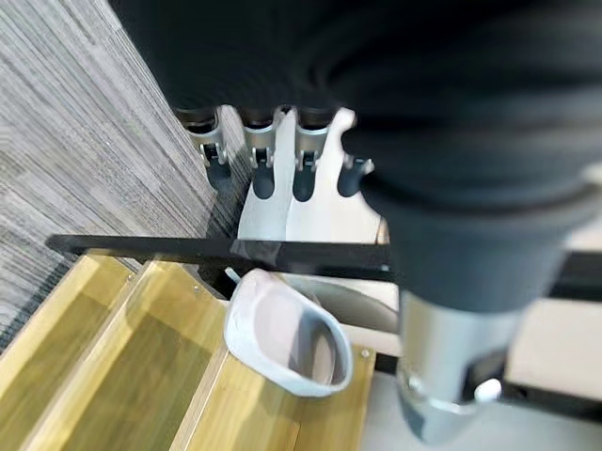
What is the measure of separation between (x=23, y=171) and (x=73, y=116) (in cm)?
12.4

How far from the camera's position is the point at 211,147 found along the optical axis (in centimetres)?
14.8

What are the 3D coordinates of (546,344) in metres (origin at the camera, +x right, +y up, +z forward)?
(0.234, -0.099, 0.283)

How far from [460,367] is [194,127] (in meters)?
0.133

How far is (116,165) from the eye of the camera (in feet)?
1.852

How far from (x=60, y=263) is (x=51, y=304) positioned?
0.334 feet

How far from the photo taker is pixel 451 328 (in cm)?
7.2

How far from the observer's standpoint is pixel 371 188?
0.204ft

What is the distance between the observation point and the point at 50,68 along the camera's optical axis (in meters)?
0.471

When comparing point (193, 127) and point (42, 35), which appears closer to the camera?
point (193, 127)

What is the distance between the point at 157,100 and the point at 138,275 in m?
0.439

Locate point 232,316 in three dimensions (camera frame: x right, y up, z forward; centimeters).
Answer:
(-5.9, -5.9, 23.4)

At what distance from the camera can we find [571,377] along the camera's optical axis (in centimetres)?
29.4

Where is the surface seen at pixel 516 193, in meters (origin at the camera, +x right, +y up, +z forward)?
(0.034, 0.008, 0.047)

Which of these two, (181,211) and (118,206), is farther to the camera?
(181,211)

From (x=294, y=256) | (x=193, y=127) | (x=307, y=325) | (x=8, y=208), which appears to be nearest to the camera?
(x=193, y=127)

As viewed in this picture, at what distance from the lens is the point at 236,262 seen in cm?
28.6

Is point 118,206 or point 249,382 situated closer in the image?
point 249,382

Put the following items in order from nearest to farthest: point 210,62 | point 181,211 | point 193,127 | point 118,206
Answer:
point 210,62
point 193,127
point 118,206
point 181,211

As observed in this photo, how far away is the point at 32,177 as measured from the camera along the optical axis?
1.520 feet

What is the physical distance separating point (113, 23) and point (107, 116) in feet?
0.578

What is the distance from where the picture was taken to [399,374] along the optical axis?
0.116 m

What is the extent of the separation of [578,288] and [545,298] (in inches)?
0.67
